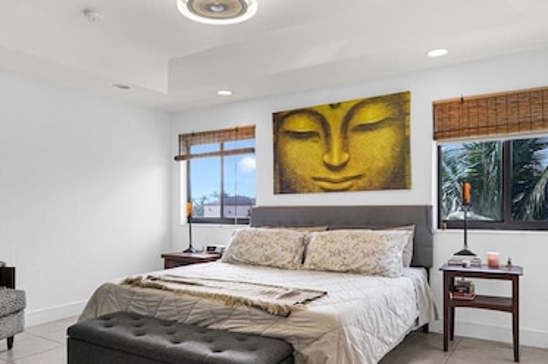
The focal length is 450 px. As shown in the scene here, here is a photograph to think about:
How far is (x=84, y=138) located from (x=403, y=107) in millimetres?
3245

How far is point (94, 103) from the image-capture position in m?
4.89

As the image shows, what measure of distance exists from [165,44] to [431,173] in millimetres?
2639

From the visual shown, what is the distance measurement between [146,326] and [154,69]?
2799mm

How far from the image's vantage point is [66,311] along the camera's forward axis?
4.50 meters

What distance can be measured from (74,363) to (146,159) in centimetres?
321

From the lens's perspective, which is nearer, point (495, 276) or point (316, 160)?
point (495, 276)

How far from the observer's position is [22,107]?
4.23 m

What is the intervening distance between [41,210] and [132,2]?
229 centimetres

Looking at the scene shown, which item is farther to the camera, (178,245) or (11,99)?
(178,245)

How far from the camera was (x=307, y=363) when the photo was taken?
224 cm

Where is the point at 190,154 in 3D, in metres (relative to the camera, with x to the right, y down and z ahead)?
(-1.05, -0.33, 5.66)

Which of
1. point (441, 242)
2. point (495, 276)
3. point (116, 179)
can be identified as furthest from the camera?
point (116, 179)

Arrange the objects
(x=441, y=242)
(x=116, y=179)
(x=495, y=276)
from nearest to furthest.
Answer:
(x=495, y=276), (x=441, y=242), (x=116, y=179)

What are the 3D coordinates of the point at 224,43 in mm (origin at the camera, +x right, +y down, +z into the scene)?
(-441, -1216, 4038)

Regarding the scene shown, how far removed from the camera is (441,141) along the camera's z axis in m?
4.03

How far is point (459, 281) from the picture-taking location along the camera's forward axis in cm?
375

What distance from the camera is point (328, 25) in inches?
144

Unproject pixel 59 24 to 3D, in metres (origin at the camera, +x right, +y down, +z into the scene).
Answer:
(-1.76, -1.29, 3.76)

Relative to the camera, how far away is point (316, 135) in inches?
183

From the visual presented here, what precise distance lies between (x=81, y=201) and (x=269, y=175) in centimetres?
201

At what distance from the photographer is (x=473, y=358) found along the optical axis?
10.7ft
